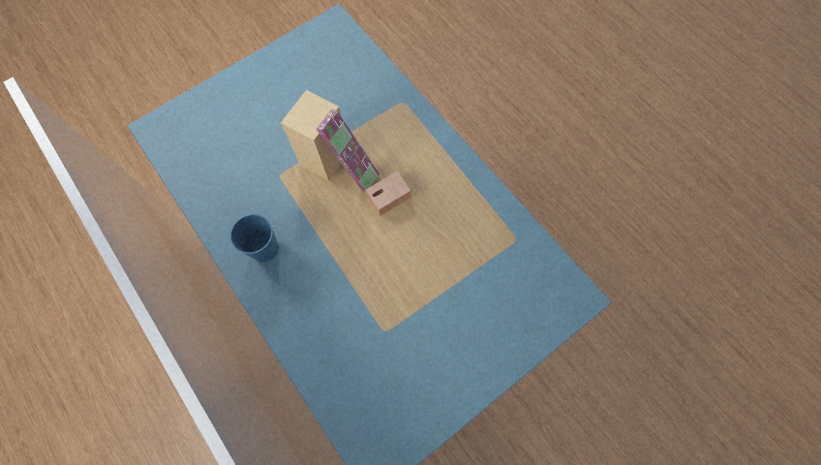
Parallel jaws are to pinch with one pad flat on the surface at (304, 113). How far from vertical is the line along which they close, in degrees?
roughly 0 degrees
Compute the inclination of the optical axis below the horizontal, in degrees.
roughly 70 degrees
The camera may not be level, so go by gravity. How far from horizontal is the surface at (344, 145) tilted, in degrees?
roughly 67 degrees
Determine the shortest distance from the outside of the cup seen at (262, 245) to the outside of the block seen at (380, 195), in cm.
roughly 22.8 centimeters
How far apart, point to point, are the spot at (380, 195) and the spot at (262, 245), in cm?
roughly 29.5 centimeters
